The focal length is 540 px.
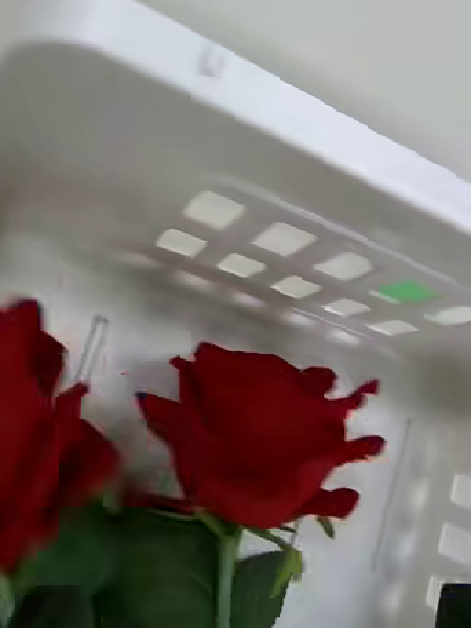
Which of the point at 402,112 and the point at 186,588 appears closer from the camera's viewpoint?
the point at 186,588

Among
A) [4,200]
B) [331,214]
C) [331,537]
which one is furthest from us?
[331,537]

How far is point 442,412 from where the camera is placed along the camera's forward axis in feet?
0.908

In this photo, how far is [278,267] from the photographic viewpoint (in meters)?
0.206

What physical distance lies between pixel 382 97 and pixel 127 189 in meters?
0.167

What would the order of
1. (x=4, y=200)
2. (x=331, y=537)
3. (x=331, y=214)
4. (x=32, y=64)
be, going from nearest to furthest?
(x=32, y=64) → (x=331, y=214) → (x=4, y=200) → (x=331, y=537)

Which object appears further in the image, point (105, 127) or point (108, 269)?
point (108, 269)

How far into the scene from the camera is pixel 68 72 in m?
0.129

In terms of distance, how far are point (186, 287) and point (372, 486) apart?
5.39 inches

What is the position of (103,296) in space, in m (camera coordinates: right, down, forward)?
(-0.054, -0.007, 0.225)

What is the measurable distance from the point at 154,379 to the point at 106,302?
3.8cm

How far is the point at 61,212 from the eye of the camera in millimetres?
204

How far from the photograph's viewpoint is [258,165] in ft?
0.477

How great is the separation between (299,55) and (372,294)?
0.435 feet

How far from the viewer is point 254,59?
0.843 ft

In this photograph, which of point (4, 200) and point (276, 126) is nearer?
point (276, 126)

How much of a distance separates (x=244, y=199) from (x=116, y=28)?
0.197 ft

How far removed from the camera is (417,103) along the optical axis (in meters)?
0.288

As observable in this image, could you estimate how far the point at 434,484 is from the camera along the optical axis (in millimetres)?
270

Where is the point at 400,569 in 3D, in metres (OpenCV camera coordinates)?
(0.083, 0.129, 0.265)

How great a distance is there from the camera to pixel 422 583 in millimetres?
256

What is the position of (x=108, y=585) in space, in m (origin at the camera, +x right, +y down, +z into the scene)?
(-0.043, 0.091, 0.179)

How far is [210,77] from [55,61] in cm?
3.6
